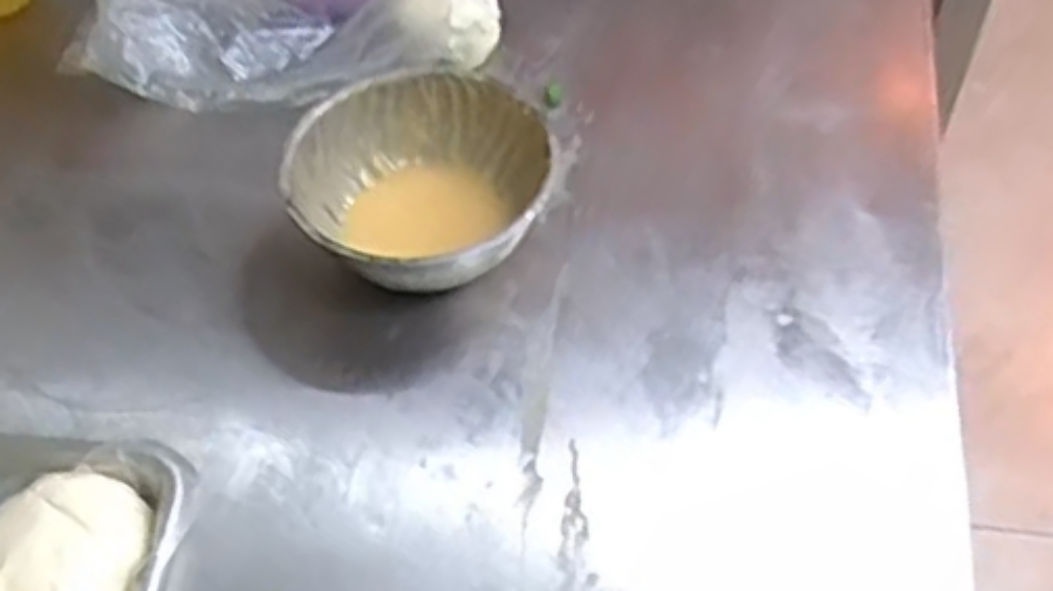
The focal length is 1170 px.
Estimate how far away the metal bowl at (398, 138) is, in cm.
72.5
